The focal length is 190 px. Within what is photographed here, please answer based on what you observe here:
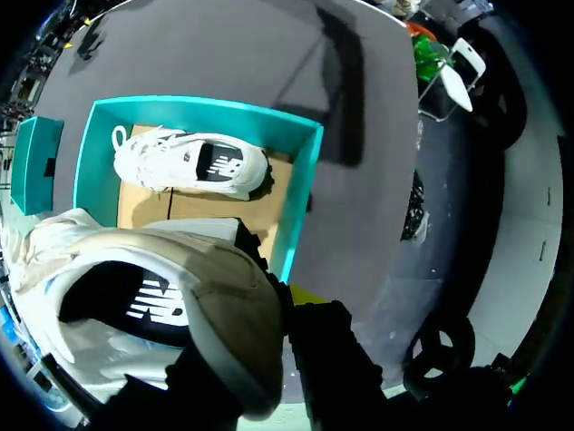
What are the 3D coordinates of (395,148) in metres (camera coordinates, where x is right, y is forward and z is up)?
(0.245, 0.362, 0.150)

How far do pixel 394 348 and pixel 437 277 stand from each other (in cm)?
89.1

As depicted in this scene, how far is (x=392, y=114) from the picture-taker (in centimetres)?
35.0

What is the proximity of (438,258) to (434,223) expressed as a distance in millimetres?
365

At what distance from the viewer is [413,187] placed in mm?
914

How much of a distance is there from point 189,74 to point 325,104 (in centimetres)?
29.9

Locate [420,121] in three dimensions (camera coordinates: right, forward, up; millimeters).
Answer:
(1097, 1144, 763)

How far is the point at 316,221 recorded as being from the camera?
0.362 meters

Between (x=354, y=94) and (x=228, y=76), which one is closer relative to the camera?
(x=228, y=76)

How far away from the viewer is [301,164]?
252 mm

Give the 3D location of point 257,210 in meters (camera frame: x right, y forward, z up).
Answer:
(-0.053, 0.338, 0.008)

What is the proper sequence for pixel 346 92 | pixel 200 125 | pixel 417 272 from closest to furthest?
1. pixel 200 125
2. pixel 346 92
3. pixel 417 272

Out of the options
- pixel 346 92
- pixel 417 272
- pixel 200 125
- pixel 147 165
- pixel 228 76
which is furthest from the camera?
pixel 417 272

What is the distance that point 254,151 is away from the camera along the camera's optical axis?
217 mm

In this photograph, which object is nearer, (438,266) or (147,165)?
(147,165)

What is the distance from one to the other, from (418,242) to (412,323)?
3.034 ft

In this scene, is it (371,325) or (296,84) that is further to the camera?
(371,325)

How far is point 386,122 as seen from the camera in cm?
35.1

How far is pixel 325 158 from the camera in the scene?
1.139ft

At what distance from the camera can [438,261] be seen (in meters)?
1.353

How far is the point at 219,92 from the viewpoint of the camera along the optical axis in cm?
30.3

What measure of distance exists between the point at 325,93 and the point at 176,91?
312mm

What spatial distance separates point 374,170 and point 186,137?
1.140 ft
